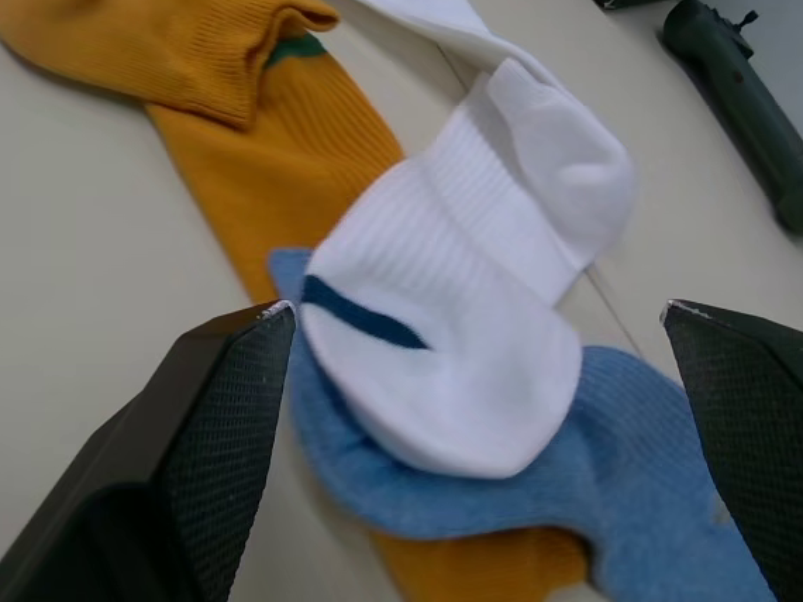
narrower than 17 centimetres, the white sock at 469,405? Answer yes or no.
yes
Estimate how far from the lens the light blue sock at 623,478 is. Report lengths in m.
Somewhere near 0.163 metres.
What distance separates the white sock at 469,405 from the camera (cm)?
Roughly 13.9 centimetres.
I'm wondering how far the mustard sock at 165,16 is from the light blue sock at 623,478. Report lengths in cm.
I'd say 19.3 centimetres.
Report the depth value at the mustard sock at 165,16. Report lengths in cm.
Maybe 16.0 centimetres.
